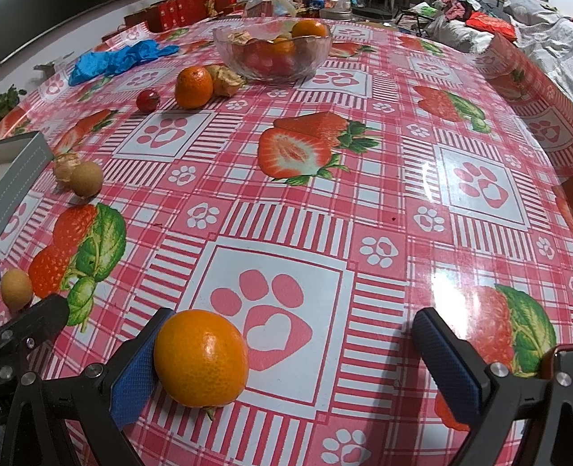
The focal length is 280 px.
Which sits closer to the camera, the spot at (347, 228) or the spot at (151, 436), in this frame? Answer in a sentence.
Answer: It's the spot at (151, 436).
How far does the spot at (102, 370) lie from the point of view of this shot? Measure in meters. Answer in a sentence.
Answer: It's 0.06 meters away.
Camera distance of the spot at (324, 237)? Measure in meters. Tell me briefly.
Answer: Estimated at 0.14 meters.
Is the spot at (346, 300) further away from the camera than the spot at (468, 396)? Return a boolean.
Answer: true
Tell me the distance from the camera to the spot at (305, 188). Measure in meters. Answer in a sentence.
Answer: That's 0.16 meters.
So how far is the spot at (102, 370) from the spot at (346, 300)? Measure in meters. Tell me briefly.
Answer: Best guess: 0.10 meters.
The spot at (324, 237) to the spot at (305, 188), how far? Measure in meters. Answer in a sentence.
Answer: The distance is about 0.03 meters.
